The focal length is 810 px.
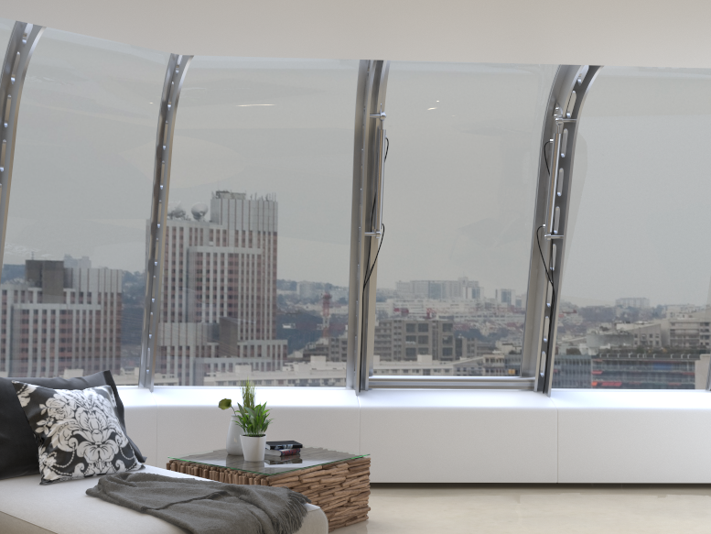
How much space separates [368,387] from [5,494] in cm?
332

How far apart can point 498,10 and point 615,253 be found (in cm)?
298

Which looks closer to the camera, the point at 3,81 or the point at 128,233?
the point at 3,81

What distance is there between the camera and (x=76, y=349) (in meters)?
6.16

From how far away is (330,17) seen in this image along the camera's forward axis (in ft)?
14.4

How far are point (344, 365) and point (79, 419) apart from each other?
2.86 m

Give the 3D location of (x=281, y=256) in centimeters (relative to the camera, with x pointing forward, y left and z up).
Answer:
(644, 59, 9)

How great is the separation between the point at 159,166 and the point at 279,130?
3.14ft

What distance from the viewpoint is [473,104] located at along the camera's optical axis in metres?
6.24

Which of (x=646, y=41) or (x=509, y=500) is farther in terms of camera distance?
(x=509, y=500)

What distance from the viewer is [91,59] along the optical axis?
219 inches

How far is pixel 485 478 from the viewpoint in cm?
625

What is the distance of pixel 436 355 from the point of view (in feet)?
22.1

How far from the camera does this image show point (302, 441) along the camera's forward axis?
614cm

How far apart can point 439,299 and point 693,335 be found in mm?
2167

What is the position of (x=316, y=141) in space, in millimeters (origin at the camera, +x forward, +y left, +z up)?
(6271, 305, 963)

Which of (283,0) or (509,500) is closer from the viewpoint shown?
(283,0)

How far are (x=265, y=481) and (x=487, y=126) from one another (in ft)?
10.8

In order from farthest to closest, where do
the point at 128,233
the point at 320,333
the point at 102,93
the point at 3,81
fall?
1. the point at 320,333
2. the point at 128,233
3. the point at 102,93
4. the point at 3,81

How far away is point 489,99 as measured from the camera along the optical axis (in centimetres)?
622

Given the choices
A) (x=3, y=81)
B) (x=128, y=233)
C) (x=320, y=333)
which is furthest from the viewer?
(x=320, y=333)

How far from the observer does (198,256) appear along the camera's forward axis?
6.39 meters

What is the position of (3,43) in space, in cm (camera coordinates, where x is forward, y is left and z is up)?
(522, 228, 145)
